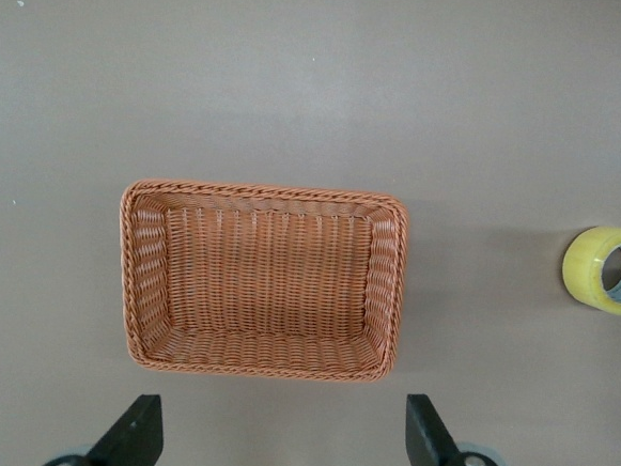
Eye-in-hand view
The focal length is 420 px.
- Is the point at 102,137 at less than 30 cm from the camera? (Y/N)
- N
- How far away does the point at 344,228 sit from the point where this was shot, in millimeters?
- Depth: 554 mm.
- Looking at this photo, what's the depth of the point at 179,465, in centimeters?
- 61.7 cm from the camera.
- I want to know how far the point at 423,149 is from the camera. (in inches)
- Its depth is about 21.2 in.
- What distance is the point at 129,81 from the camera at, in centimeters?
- I'd estimate 52.4 cm.
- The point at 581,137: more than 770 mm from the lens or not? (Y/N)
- N
